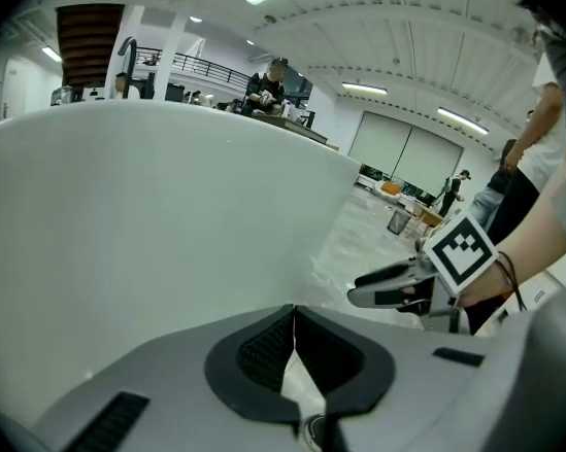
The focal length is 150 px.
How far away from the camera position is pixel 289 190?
0.890 ft

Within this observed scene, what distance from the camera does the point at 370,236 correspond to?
4.864 feet

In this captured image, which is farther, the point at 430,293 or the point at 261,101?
the point at 261,101

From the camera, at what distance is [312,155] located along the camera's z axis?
26.3cm

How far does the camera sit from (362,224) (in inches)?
66.72

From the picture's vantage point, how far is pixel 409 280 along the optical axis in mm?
147

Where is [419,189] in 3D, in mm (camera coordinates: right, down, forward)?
(4511, -1236, 4088)

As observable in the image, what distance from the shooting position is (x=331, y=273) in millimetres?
844

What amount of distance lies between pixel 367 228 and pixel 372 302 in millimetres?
1709

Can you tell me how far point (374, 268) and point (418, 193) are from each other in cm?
514.9

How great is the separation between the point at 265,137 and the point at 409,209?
18.273 feet

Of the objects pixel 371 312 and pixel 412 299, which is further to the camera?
pixel 371 312

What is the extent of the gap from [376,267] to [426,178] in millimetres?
5221

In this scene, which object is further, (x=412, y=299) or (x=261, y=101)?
(x=261, y=101)

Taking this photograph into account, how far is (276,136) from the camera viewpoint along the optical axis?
19.0 cm

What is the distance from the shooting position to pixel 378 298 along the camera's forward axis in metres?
0.173

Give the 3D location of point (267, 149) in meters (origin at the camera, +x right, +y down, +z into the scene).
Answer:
(-0.021, -0.099, 0.191)

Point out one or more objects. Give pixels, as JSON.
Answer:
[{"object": "tub wall", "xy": [148, 235]}]
